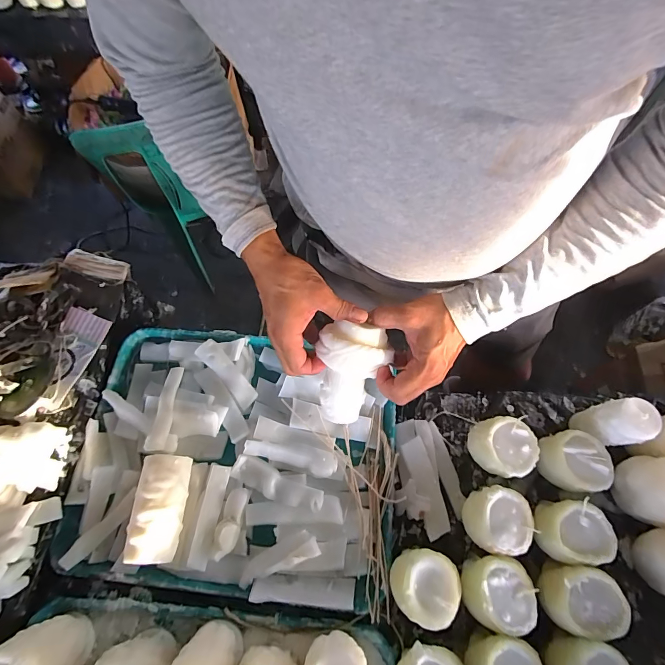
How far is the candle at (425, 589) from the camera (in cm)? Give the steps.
Edges: (427, 548), (427, 630)
Physical span ≈ 9.5 cm
Span in the image = 630 − 548 = 82 px
Focal length ≈ 360 px
Distance from the camera = focal length × physical span / span in the image = 360 × 9.5 / 82 = 41.7 cm
